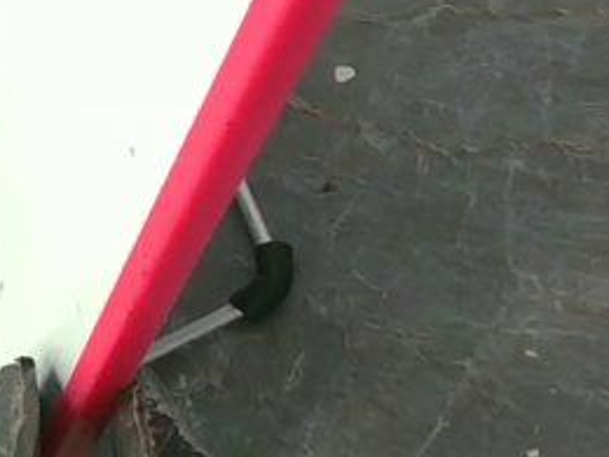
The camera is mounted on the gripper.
How far is the surface at (322, 62) away from the surface at (71, 36)? About 20.3 cm
Given the surface at (322, 62) and the surface at (24, 176), return the one closer to the camera. The surface at (24, 176)
Taking 6 cm as the threshold, is the surface at (158, 242) beyond it from the camera? Yes
Tell which is farther away: the surface at (90, 333) or the surface at (481, 322). The surface at (481, 322)
Between the surface at (284, 359) and the surface at (71, 36), which is further from where the shot was taken? The surface at (284, 359)
